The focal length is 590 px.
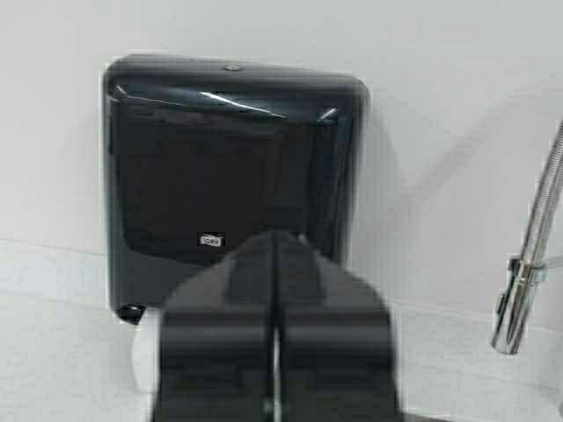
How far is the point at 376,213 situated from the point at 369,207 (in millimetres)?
12

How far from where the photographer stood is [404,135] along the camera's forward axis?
756mm

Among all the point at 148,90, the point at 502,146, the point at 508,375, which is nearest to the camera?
the point at 148,90

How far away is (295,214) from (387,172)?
19.1 cm

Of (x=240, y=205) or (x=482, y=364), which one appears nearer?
(x=240, y=205)

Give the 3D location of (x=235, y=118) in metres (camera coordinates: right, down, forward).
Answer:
(-0.050, -0.116, 0.620)

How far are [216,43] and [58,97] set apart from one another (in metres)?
0.242

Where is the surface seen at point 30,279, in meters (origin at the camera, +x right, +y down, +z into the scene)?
(-0.406, 0.083, 0.942)

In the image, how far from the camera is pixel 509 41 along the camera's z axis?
69.2 centimetres

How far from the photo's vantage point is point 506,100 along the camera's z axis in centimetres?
71.8

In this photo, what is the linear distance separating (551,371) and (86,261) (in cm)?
70.5

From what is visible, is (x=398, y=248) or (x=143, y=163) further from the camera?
(x=398, y=248)

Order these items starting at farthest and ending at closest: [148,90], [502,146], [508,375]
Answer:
[508,375] > [502,146] > [148,90]

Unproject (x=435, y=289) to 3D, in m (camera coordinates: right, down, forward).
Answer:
(0.217, 0.088, 0.829)

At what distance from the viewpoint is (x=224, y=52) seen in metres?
0.754

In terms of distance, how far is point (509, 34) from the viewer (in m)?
0.689

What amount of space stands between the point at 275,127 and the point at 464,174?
28.6cm

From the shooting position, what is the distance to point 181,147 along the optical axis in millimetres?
638

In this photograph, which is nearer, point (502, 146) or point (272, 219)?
point (272, 219)

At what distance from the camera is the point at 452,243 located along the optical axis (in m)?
0.800

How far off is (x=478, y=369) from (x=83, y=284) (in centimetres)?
61.6

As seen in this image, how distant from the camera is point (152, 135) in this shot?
2.104ft

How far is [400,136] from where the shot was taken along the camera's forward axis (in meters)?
0.757
